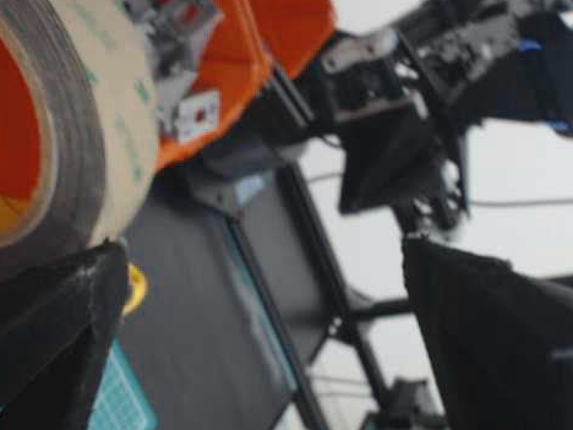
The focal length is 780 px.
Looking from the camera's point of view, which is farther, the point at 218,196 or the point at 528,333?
the point at 218,196

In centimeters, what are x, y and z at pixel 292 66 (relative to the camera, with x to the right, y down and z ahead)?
(0.3, -8.6, 45.4)

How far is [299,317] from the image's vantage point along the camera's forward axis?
0.923 m

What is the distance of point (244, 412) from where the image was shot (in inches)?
31.26

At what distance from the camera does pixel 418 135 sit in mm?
456

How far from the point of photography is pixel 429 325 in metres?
0.149

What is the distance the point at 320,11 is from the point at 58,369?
33.6 centimetres

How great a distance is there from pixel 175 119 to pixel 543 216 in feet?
5.260

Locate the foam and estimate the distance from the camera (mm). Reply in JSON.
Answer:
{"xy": [92, 93], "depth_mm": 197}

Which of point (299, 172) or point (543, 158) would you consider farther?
point (543, 158)

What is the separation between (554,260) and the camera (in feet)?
6.039

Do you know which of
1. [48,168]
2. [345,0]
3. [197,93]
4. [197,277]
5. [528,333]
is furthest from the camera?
[345,0]

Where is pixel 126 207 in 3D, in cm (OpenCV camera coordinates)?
(-4.6, -0.2, 22.2)

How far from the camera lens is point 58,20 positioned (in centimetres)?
19.6

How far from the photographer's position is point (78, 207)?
8.31 inches

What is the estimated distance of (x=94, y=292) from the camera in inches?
5.37

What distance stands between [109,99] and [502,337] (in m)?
0.128

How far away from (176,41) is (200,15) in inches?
0.63
